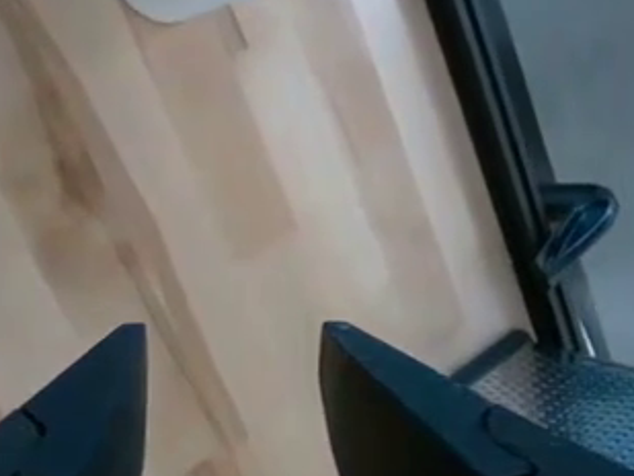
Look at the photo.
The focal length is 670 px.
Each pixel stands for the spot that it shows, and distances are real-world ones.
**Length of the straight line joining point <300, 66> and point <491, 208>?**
6.5 in.

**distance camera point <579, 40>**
77.6 in.

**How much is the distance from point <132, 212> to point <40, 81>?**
2.8 in.

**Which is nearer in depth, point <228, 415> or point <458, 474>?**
Point <458, 474>.

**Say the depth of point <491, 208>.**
17.8 in.

